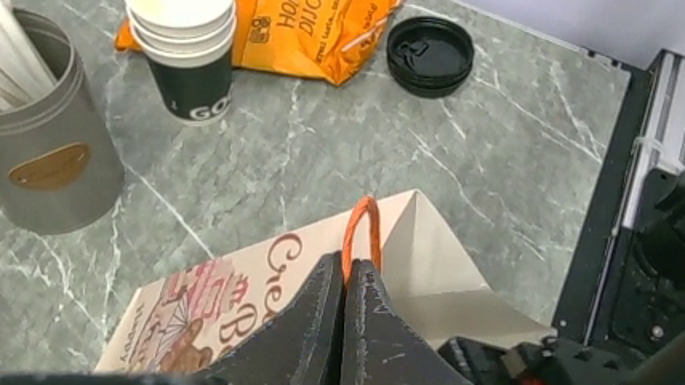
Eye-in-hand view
Before the grasp: does the black lid seen at x=429, y=47 fit within a 6 cm grip aperture?
A: Yes
B: No
-> B
Q: distance between the orange chips bag seen at x=308, y=23 and the black lid seen at x=429, y=47?
A: 20.1 cm
B: 8.6 cm
C: 13.2 cm
-> C
please estimate depth for the black lid seen at x=429, y=47
A: 270.3 cm
B: 67.2 cm
C: 33.5 cm
D: 134.7 cm
-> B
